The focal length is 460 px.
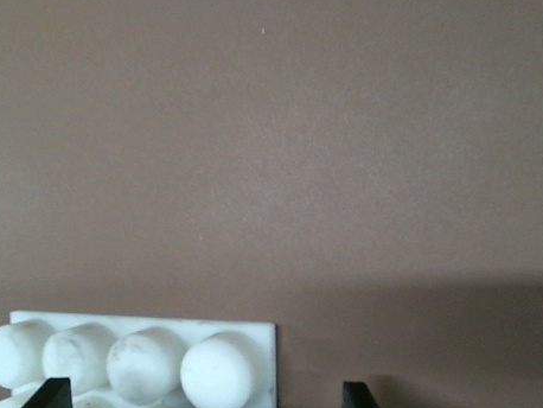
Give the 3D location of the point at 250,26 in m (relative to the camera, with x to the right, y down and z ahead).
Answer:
(-0.009, -0.071, 0.187)

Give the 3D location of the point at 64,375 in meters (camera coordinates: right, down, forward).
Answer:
(-0.082, 0.068, 0.174)

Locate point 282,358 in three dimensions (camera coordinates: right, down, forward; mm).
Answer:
(4, 60, 175)

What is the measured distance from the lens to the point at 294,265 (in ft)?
0.576

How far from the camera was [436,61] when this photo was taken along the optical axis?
0.544 feet

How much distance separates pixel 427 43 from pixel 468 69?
0.056ft

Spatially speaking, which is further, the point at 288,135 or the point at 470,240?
the point at 288,135

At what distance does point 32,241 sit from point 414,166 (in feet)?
0.575

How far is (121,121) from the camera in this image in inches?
7.98

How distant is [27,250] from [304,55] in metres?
0.157

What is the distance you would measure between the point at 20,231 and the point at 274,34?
0.151 metres

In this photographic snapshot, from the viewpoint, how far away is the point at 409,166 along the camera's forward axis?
0.166 m

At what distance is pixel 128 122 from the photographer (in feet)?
0.660

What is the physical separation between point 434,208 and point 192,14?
0.412 ft

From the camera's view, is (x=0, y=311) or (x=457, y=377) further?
(x=0, y=311)

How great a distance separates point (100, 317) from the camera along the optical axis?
0.637 ft

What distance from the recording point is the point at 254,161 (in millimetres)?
183

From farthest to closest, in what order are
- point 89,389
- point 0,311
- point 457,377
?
point 0,311
point 89,389
point 457,377

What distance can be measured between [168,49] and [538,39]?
13.9 centimetres

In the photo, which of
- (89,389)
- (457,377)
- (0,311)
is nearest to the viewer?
(457,377)

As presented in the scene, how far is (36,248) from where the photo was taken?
0.213m

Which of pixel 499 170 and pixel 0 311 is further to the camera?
pixel 0 311

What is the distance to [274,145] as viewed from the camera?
181 mm
